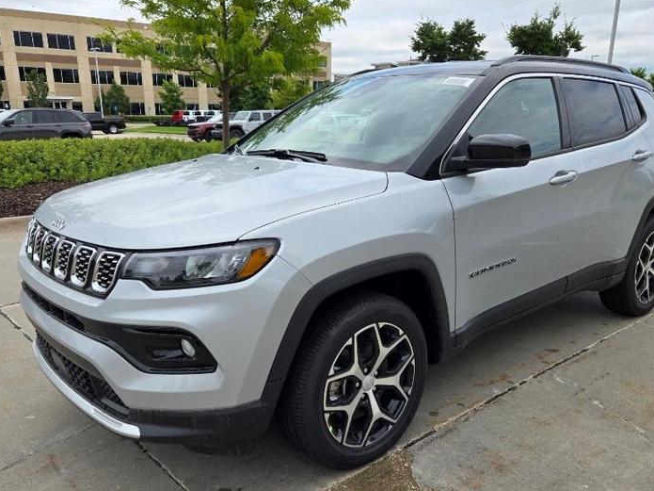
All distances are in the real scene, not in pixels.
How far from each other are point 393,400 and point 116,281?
4.46ft

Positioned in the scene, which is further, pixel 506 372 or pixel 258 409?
pixel 506 372

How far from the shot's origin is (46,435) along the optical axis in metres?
3.13

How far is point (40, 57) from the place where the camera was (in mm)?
69357

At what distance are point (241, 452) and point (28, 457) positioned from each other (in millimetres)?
1232

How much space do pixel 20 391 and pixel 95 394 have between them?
142 cm

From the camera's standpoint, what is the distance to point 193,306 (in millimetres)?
2160

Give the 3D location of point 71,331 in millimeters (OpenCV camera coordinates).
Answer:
(-1015, 343, 2465)

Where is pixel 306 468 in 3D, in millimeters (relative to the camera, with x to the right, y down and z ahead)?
(-94, 1016, 2758)

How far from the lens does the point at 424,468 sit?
2.73 m

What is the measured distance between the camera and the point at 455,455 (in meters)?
2.82

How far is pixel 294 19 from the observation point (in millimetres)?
10680

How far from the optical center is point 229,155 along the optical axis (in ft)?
12.3

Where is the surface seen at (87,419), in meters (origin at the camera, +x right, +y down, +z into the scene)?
(-1.27, 0.93, 3.27)

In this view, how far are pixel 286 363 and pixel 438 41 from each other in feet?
120

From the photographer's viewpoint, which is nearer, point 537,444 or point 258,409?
point 258,409

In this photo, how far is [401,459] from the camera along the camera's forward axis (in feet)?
9.17

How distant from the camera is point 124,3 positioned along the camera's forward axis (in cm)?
1073

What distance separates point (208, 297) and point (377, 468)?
1.19 metres

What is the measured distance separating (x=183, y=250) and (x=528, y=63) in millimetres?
2415

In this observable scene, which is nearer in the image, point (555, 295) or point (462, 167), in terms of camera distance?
point (462, 167)

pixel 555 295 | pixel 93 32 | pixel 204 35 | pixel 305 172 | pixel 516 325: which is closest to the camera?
pixel 305 172

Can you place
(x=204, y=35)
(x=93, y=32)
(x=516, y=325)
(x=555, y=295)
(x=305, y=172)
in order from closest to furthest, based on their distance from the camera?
(x=305, y=172)
(x=555, y=295)
(x=516, y=325)
(x=204, y=35)
(x=93, y=32)
